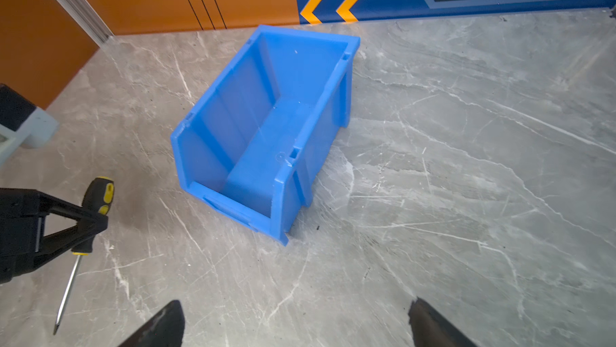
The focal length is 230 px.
How far is the blue bin at (253, 139) laterally from where the fingertips are?
A: 6.9 centimetres to the right B: 6.9 centimetres to the left
B
How far is it from the fingertips to the screwdriver at (99, 194)?
A: 28.4 centimetres B: 14.4 centimetres
A
Would the hand remain short of the blue bin at (253, 139) following a 20 centimetres forward move along its axis?
A: Yes B: No
A
